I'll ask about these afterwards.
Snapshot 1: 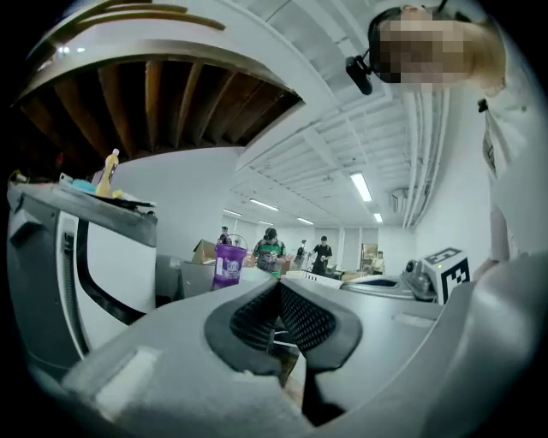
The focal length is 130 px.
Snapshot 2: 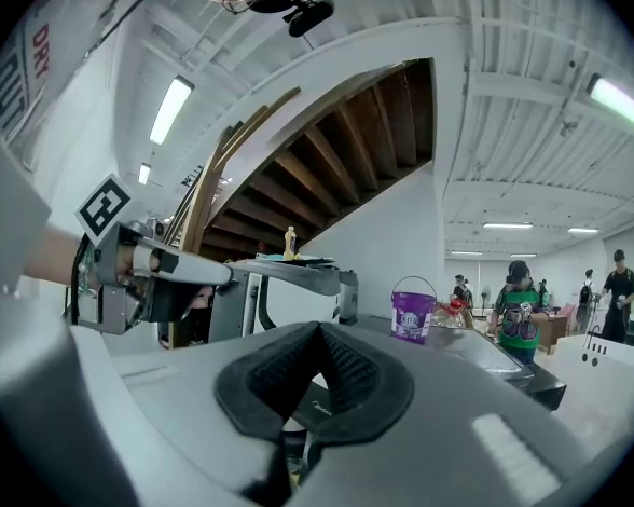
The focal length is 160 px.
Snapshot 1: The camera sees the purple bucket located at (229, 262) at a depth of 58cm.
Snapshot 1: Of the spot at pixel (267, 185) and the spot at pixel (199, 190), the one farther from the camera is the spot at pixel (267, 185).
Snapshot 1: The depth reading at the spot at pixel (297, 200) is 413cm.
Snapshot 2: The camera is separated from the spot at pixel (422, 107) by 95cm.
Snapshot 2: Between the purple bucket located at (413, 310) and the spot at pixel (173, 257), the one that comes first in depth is the spot at pixel (173, 257).
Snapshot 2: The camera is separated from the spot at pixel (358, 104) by 87cm.
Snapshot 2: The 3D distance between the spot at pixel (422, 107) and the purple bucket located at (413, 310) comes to 165cm.
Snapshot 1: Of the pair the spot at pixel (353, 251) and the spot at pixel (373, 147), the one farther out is the spot at pixel (353, 251).
